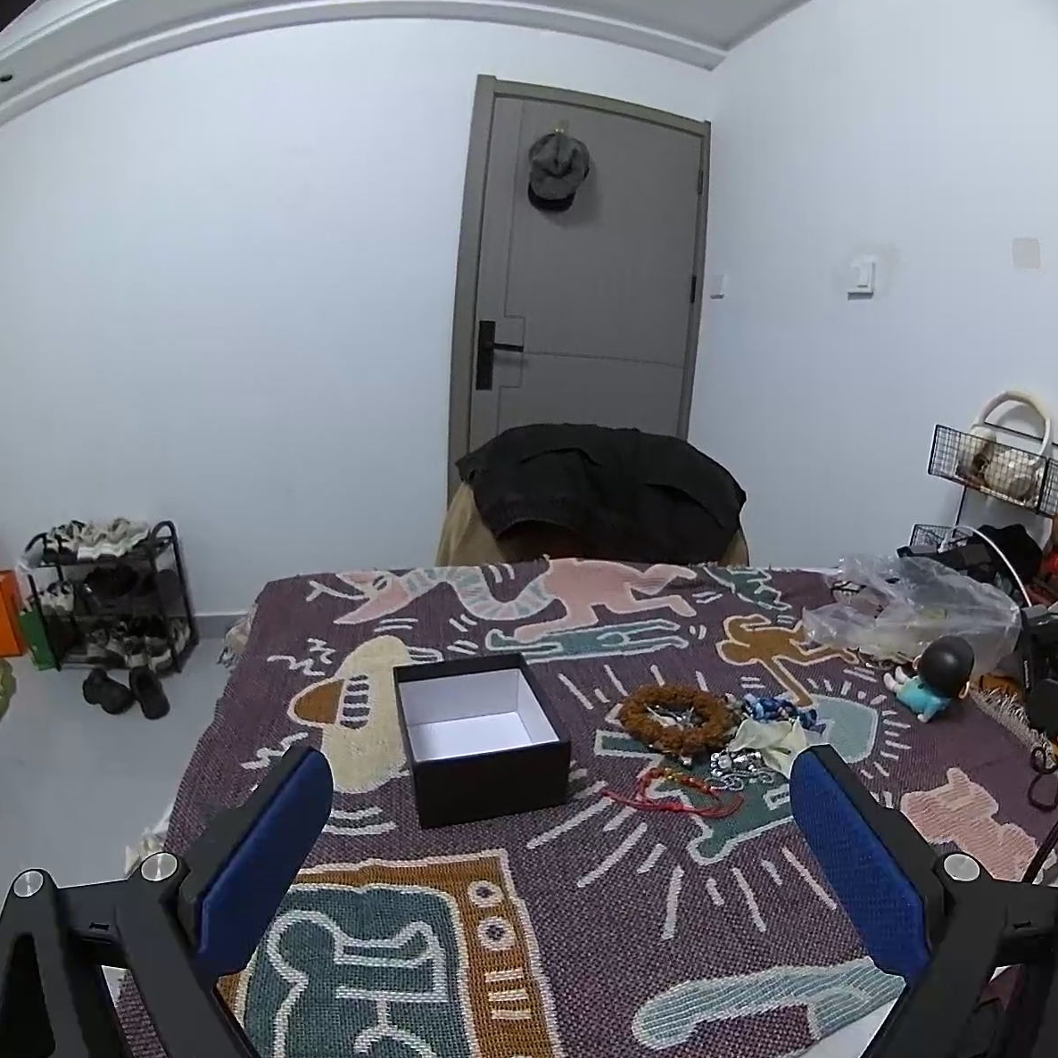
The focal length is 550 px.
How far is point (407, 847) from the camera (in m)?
0.316
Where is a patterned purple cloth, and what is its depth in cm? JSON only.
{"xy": [554, 905], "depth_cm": 28.5}
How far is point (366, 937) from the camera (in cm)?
24.7
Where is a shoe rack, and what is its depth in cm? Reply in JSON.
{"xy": [108, 602], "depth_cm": 143.2}
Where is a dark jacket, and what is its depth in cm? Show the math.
Pixel: (599, 495)
Opposite edges: (461, 476), (741, 507)
Size in pixels = √((741 − 461)² + (507 − 476)²) = 282 px
Real size ≈ 48.5 cm
Distance = focal length × real size ÷ size in pixels = 550 × 48.5 ÷ 282 = 94.6 cm
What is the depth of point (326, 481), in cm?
174.2
